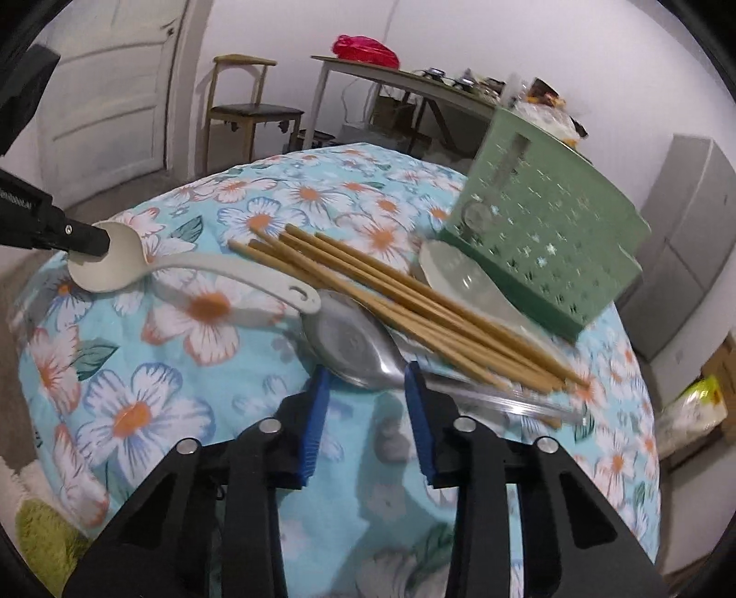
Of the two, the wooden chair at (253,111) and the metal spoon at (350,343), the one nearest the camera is the metal spoon.
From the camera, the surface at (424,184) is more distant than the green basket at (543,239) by 15.2 centimetres.
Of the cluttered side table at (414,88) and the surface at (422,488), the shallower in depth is the surface at (422,488).
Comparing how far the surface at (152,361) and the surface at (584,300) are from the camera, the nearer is the surface at (152,361).
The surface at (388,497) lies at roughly 9.3 centimetres from the camera.
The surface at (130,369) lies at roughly 9.5 centimetres from the camera.
